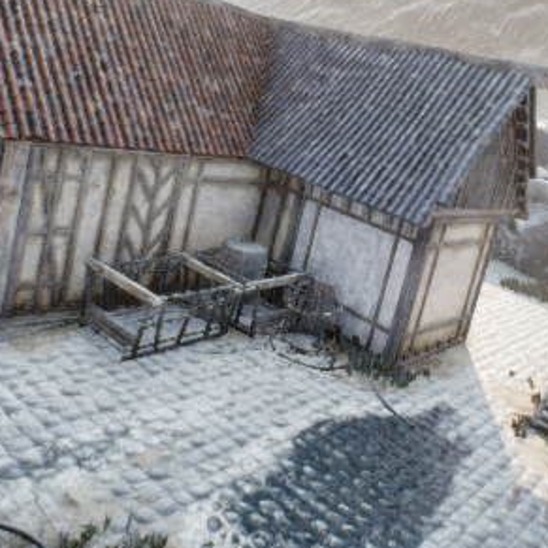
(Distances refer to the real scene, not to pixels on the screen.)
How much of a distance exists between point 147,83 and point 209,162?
1839 millimetres

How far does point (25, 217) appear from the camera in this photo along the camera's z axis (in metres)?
9.92

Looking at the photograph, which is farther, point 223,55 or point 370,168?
point 223,55

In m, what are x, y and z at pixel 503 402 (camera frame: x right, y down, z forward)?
(4.28, 2.33, 11.04)

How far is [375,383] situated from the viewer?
1082 cm

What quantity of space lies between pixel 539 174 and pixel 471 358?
19618mm

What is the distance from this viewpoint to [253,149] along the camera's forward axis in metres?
12.4

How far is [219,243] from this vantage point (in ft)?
42.5

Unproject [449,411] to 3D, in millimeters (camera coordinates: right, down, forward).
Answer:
(3024, 2294, 10344)

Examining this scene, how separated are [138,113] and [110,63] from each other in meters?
1.08

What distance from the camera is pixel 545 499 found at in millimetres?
8474

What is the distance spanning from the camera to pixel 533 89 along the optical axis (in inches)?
418

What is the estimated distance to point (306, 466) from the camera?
8.32 meters

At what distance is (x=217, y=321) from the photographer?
11.4 meters

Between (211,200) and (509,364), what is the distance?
7.17m

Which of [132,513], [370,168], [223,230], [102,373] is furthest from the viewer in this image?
[223,230]

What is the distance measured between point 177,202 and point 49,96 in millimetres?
2924

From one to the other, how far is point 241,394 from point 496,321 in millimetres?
8340

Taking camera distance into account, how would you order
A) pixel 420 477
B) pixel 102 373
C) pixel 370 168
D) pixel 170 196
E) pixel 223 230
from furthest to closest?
pixel 223 230, pixel 170 196, pixel 370 168, pixel 102 373, pixel 420 477

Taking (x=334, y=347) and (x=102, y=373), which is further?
(x=334, y=347)

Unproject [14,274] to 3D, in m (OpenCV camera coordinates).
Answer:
(-3.88, -0.11, 10.20)

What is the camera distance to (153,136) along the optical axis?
1086 cm
